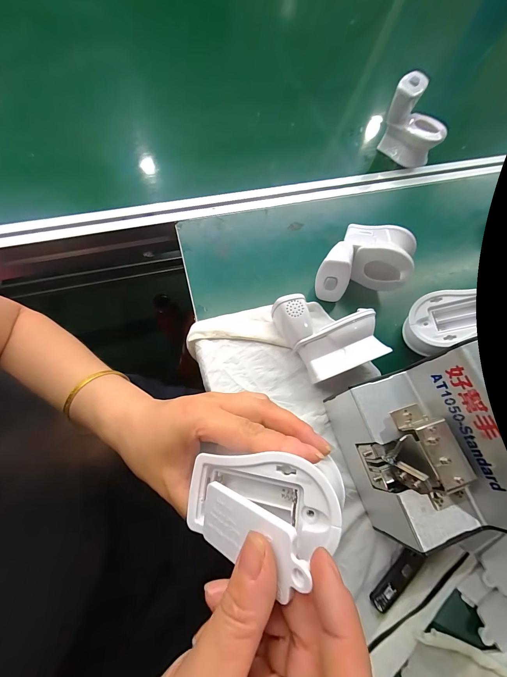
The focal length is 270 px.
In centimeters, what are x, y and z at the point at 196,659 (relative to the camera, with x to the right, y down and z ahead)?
(-2.3, 12.7, 10.8)

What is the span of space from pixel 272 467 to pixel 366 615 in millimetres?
199

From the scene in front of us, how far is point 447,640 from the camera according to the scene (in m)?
0.225

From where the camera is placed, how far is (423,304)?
0.996 feet

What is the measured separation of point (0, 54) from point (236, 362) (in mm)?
1036

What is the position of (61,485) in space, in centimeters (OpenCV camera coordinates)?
(-12.3, 9.4, 17.3)

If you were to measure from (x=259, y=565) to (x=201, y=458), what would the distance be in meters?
0.069

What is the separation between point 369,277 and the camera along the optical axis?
0.351 meters

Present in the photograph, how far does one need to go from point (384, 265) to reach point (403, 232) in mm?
54

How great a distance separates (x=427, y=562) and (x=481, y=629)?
0.205 feet

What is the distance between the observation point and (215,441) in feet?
0.584

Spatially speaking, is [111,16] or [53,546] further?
[111,16]

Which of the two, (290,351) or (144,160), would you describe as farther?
(144,160)

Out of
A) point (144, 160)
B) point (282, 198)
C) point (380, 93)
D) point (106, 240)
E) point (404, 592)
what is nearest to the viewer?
point (404, 592)

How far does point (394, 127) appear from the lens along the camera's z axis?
45.2 cm

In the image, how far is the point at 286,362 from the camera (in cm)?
32.3

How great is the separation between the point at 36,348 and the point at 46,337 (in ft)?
0.067

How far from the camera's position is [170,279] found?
87.4 centimetres

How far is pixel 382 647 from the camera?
222 millimetres

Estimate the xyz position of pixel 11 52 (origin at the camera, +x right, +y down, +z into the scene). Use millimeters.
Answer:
(-606, -716, 678)

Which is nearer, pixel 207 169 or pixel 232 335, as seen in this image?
pixel 232 335

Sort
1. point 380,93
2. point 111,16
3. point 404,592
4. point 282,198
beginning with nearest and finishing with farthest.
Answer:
point 404,592, point 282,198, point 111,16, point 380,93

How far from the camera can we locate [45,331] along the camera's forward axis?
28.9 cm
